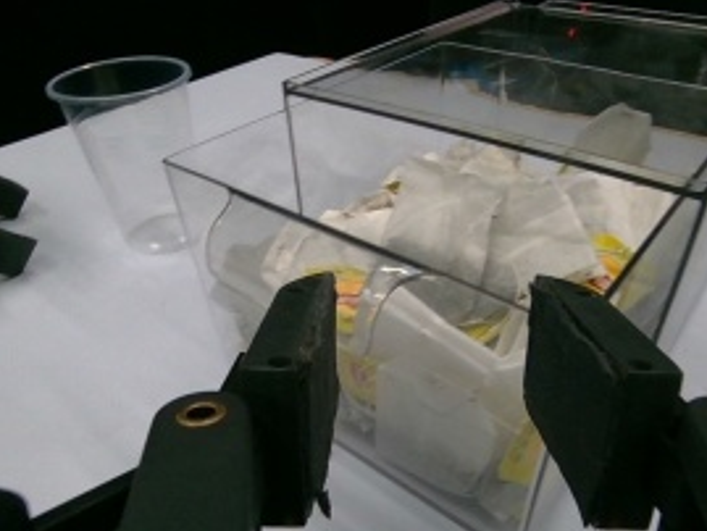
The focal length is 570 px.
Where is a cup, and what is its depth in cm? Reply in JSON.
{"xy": [127, 132], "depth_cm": 28.3}
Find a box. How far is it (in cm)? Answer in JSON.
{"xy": [487, 251], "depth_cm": 19.4}
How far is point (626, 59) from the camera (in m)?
0.307
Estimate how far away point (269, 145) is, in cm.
22.5
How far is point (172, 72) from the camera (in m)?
0.311
